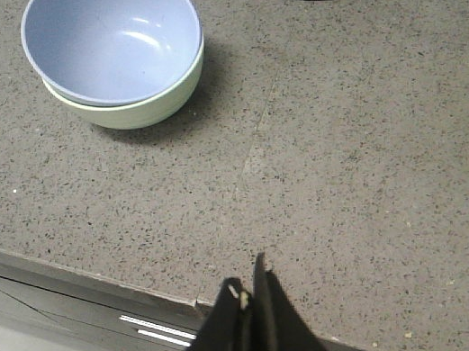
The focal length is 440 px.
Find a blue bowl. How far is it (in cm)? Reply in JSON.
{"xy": [108, 44], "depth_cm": 38.0}
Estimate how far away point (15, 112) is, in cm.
40.0
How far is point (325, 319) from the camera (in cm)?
28.6
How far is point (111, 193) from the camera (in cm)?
34.8
